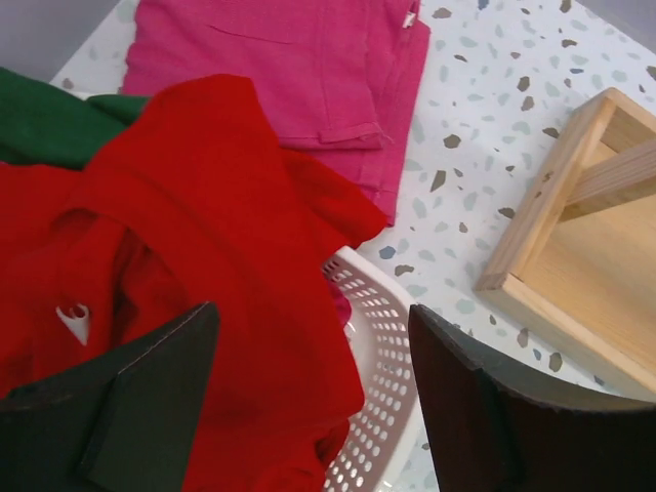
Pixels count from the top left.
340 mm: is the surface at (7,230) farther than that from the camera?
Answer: No
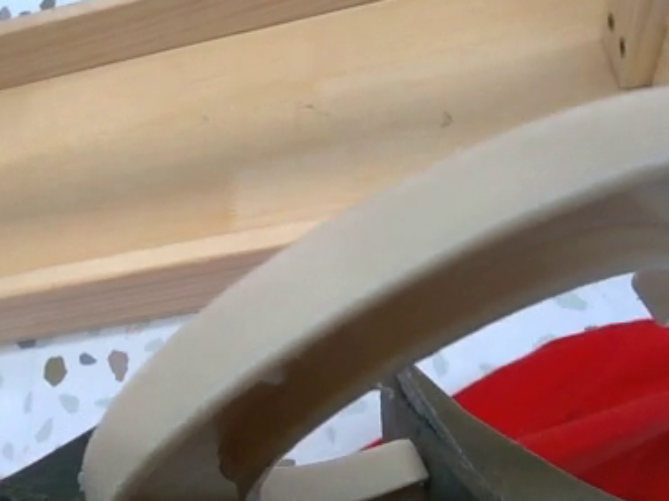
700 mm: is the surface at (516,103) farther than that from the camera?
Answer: No
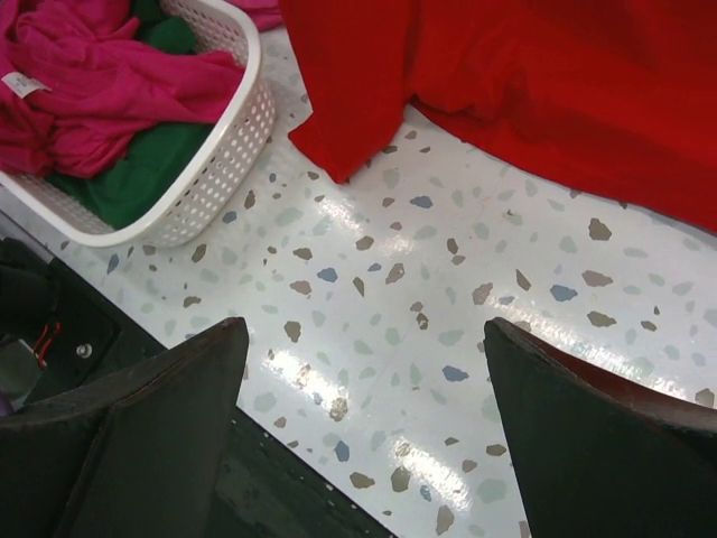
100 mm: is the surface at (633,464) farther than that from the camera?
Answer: No
